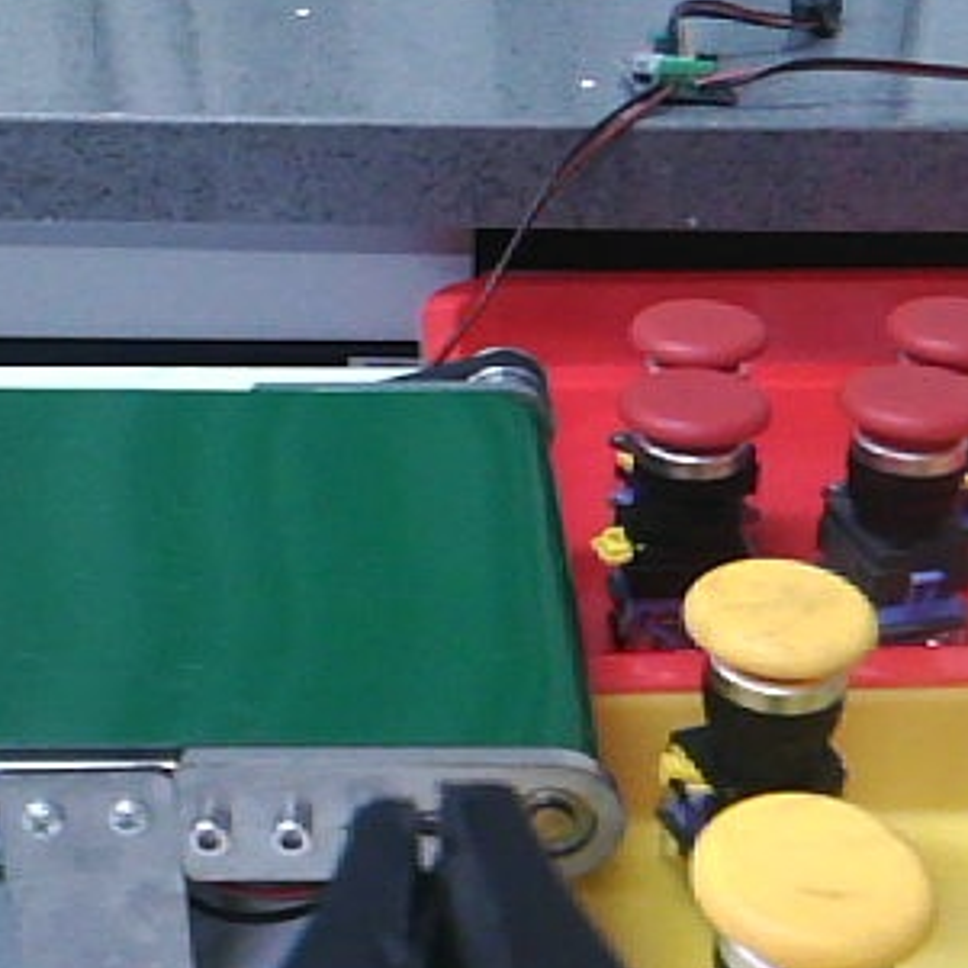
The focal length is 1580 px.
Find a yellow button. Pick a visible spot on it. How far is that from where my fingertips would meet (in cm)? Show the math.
Where the fingertips would meet: pixel (465, 918), depth ≈ 11.7 cm
Yellow button: pixel (802, 876), depth ≈ 25.6 cm
Forward = object depth − fingertip depth = 25.6 − 11.7 = 13.9 cm
Right of the fingertips ≈ 5.8 cm
Down from the fingertips ≈ 3.1 cm
Distance = √(forward² + right² + down²) = √(13.9² + 5.8² + 3.1²) = 15.4 cm
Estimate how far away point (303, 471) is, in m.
0.383
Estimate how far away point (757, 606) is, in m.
0.320
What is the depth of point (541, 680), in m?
0.311
